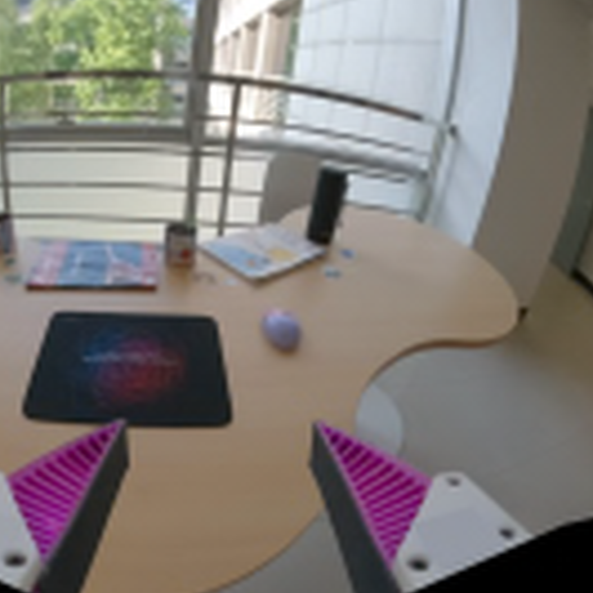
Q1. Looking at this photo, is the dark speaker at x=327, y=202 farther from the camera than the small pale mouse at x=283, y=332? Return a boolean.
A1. true

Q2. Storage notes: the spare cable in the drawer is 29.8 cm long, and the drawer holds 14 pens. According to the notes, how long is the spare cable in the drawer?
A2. The spare cable is 29.8 cm long.

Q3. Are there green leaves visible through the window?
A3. Yes, at the upper left.

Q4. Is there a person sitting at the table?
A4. No, nobody is sitting at the table.

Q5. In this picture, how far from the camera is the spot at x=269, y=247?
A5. 0.98 m

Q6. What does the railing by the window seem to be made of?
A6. The railing seems to be made of metal.

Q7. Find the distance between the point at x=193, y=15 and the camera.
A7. 1.61 m

